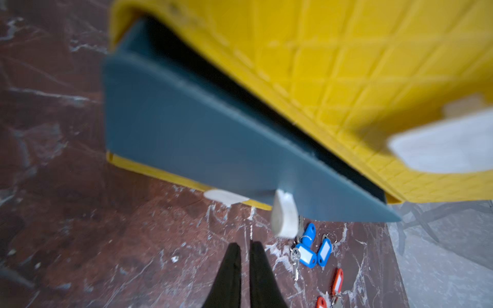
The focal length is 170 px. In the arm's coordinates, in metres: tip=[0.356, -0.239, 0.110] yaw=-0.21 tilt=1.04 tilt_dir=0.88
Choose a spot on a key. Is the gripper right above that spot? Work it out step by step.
Key: pixel (295, 252)
Spot straight below the gripper: (182, 242)
Gap right in the picture ~ 0.169 m
Gap up in the picture ~ -0.019 m
Picture right, in the arm's axes = (cos(yaw), sin(yaw)) = (cos(-0.21), sin(-0.21)) = (0.978, -0.208)
Picture up, in the arm's axes = (-sin(yaw), cos(yaw)) = (0.208, 0.978)
Move = gap right * picture right + gap up * picture up = 0.169 * (0.978, -0.208) + (-0.019) * (0.208, 0.978) = (0.161, -0.054) m
Goal = tip + move = (0.356, -0.239) + (0.161, -0.054) = (0.517, -0.293) m
Length of the move = sqrt(0.161**2 + (-0.054)**2) = 0.170 m
Lined up (within 0.02 m)? 0.170 >= 0.02, so no
